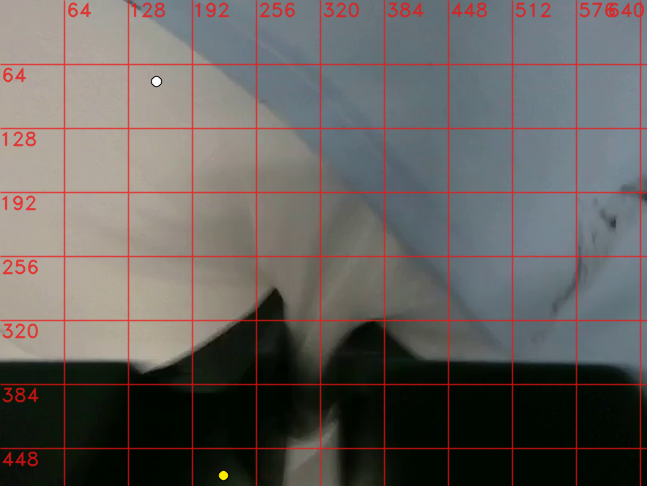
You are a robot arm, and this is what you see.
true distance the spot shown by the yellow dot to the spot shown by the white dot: 0.10 m
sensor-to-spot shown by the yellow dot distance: 0.06 m
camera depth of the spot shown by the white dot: 0.12 m
